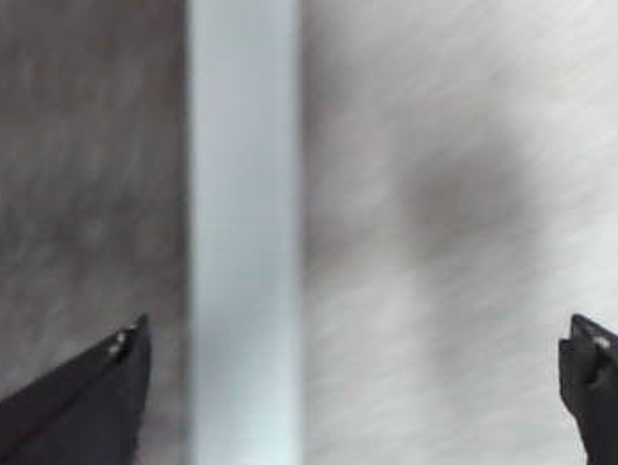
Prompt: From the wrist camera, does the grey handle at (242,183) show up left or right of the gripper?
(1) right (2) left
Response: 2

